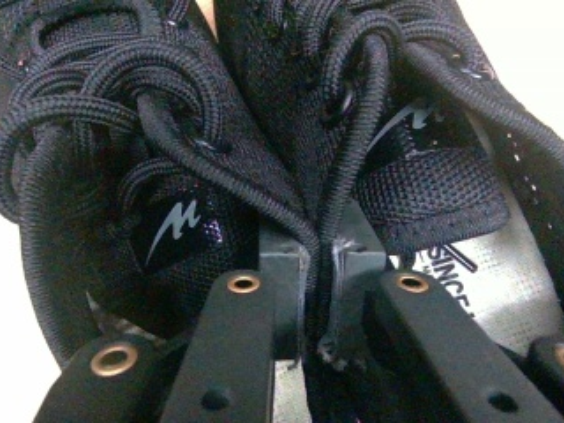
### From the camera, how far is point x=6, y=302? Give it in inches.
6.7 inches

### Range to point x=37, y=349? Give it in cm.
16.8 centimeters

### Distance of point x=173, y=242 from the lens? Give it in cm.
10.1 centimeters

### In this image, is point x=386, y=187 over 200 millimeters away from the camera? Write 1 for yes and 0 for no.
0

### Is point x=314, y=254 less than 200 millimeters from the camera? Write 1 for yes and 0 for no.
1

